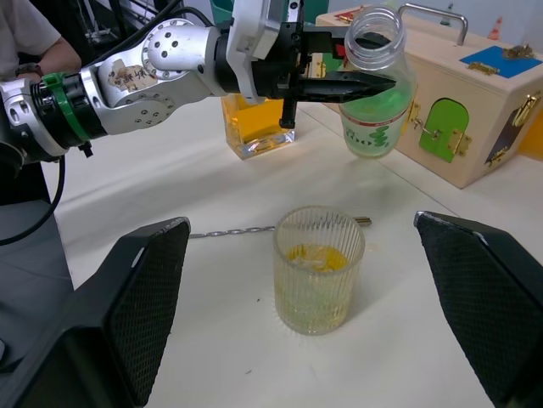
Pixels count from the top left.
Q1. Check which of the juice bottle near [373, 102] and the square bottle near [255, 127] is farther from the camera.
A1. the square bottle

